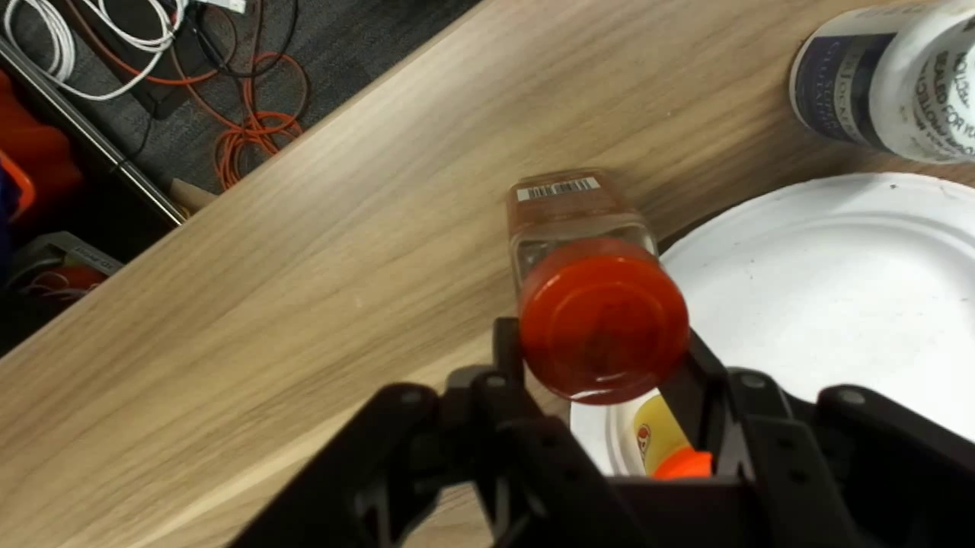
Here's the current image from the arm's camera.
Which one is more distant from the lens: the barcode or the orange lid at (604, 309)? barcode
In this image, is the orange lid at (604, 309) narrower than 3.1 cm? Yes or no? no
